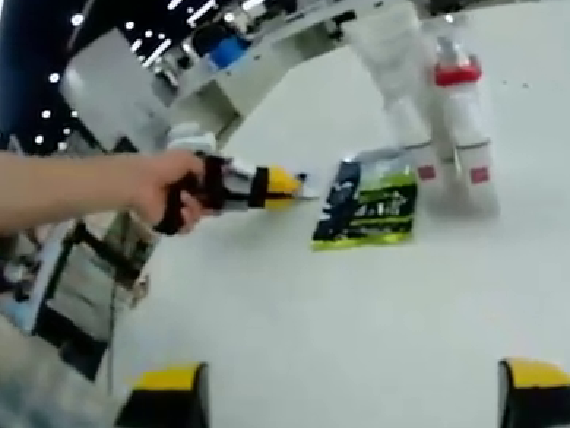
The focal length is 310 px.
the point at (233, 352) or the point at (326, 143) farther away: The point at (326, 143).
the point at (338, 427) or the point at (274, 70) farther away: The point at (274, 70).
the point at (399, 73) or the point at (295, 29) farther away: The point at (295, 29).
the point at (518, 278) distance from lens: 6.9 inches.
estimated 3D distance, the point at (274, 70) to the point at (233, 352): 102.0 inches.
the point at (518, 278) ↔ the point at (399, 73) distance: 7.3 inches.
